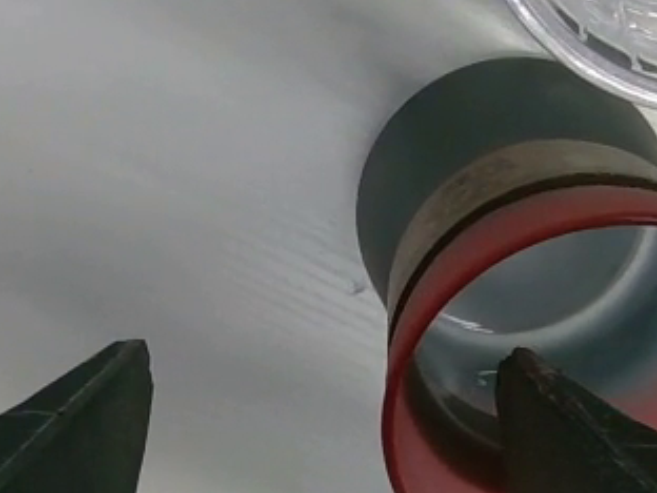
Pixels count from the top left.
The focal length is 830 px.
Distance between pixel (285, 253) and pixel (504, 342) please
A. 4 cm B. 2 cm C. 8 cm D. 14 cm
C. 8 cm
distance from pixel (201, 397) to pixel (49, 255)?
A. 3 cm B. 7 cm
B. 7 cm
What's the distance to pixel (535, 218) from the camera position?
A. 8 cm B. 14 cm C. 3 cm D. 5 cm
B. 14 cm
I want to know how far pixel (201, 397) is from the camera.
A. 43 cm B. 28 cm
B. 28 cm
